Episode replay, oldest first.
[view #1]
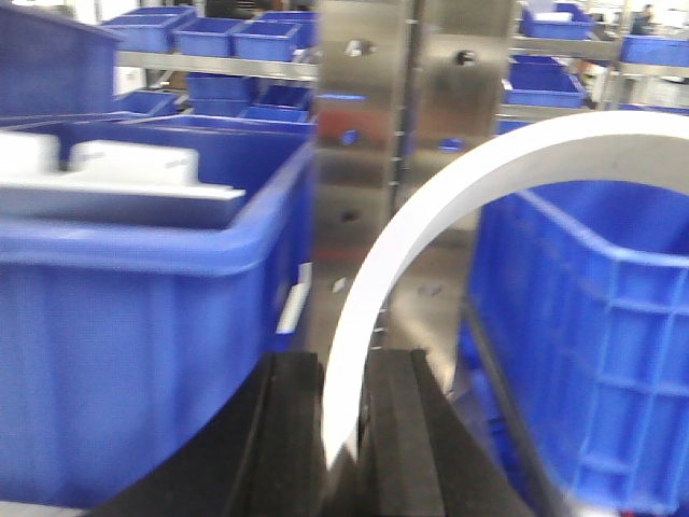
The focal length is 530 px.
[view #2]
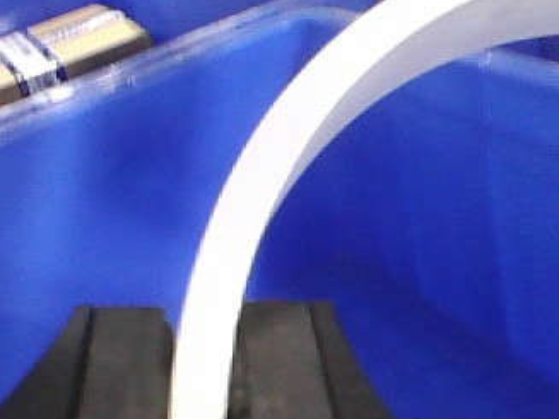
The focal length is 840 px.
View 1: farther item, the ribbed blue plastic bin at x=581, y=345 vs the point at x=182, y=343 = ribbed blue plastic bin at x=581, y=345
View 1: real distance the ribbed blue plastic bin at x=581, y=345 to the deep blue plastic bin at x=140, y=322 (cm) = 25.7
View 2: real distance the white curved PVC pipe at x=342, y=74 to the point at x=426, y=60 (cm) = 1.5
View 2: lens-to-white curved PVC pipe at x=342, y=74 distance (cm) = 13.1
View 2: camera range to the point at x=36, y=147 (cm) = 42.5
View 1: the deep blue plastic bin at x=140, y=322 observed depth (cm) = 26.4
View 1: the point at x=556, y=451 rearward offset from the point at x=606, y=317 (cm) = 4.8
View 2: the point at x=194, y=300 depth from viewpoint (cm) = 10.9
